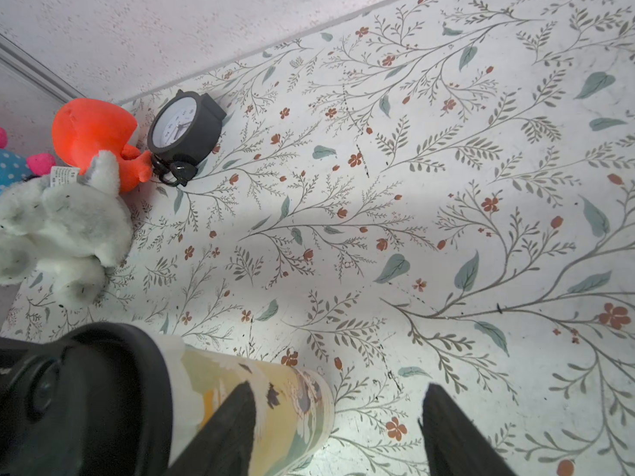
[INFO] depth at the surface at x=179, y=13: 0.505 m
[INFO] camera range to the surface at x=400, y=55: 0.346 m
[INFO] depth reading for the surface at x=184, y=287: 0.367 m
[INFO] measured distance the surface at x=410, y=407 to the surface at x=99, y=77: 0.818 m
